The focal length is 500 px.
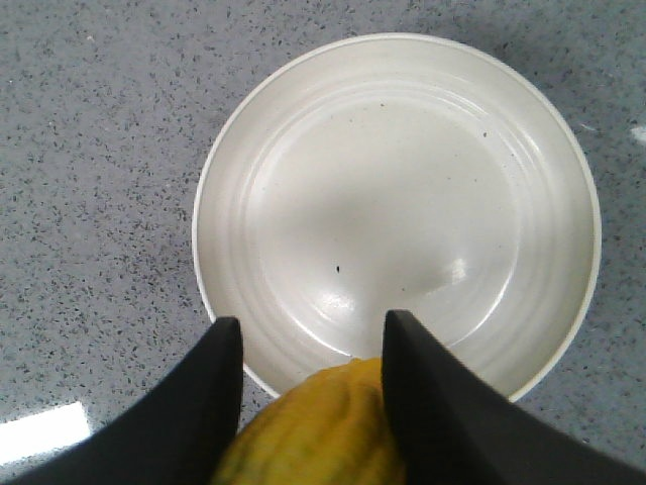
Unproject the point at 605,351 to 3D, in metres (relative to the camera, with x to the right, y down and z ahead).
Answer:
(0.146, 0.066, 0.254)

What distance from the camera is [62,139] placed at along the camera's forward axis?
0.306 metres

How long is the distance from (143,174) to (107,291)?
2.88 inches

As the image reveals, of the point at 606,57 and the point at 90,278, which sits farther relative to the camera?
the point at 90,278

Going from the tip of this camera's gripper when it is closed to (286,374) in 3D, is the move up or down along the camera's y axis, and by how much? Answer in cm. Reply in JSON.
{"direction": "down", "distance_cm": 5.0}

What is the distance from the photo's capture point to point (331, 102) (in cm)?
26.6

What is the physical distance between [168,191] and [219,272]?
0.065 metres

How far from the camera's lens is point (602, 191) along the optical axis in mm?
256

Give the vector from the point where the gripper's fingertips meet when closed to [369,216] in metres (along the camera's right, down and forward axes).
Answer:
(0.029, -0.032, 0.145)

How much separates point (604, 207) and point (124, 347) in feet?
0.901

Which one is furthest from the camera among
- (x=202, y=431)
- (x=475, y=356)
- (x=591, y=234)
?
(x=475, y=356)

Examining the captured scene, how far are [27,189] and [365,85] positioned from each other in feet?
0.707

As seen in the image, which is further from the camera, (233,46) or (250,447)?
(233,46)

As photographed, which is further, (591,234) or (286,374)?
(286,374)

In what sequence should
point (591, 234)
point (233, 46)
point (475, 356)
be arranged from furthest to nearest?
point (233, 46)
point (475, 356)
point (591, 234)

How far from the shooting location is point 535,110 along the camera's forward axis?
0.241 m

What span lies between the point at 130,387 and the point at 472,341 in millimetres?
196

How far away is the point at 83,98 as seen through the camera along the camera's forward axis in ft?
0.999

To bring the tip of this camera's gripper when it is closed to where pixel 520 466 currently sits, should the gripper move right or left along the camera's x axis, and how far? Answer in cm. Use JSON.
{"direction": "right", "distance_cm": 2.5}

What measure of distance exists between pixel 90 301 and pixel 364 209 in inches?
6.84

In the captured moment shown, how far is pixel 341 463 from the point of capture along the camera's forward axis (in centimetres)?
9.2

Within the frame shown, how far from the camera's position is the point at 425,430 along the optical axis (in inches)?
3.35

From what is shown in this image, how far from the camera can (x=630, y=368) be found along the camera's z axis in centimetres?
25.2

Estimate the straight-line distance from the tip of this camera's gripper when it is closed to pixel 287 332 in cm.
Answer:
14.9

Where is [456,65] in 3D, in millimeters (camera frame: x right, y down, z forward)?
(71, -77, 249)

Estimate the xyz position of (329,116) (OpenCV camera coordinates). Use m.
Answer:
(0.008, -0.055, 0.268)

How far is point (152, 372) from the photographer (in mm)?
292
